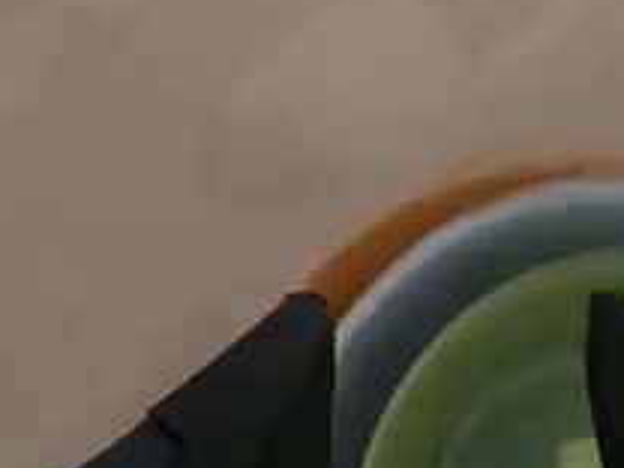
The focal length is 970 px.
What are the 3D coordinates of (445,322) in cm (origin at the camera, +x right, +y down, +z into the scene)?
(2.9, 1.9, 20.9)

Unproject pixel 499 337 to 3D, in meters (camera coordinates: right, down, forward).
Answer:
(0.042, 0.023, 0.215)

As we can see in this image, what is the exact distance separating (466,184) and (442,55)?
41 mm

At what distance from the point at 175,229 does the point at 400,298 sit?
0.338 feet

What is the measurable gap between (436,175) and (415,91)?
0.088 ft

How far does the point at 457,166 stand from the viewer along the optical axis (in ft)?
0.933

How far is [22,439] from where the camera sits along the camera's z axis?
27.9cm

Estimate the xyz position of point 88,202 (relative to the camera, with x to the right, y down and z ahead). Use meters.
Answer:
(-0.065, -0.010, 0.291)

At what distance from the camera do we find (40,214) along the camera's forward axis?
29.1 centimetres

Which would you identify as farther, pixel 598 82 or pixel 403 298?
pixel 598 82

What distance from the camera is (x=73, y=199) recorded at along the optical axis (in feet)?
0.954

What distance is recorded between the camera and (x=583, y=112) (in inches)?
11.21

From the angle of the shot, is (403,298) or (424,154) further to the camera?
(424,154)

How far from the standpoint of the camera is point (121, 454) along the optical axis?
70 mm

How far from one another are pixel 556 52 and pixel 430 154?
50 millimetres

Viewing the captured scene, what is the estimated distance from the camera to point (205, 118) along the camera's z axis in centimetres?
29.3

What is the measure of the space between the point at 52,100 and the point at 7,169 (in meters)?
0.024

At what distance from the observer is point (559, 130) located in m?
0.284

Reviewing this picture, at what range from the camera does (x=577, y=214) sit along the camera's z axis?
0.686 ft
